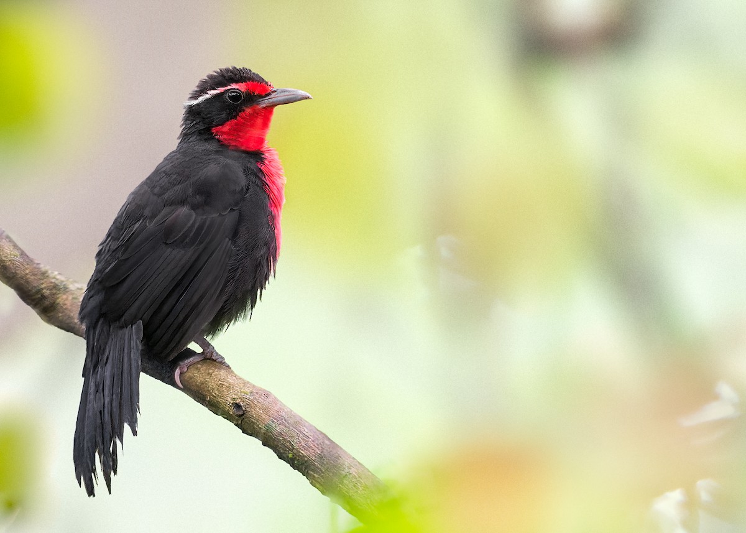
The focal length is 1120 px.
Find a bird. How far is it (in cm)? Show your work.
Location: (180, 257)
Edges: (79, 484), (264, 81)
Apparent size = √((264 - 79)² + (484 - 81)²) = 443 px
Real size ≈ 18.3 cm
Depth = focal length · real size / apparent size = 1120 · 18.3 / 443 = 46.3 cm
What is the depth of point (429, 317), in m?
0.452
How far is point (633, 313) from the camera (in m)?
0.440
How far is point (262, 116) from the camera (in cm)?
50.5
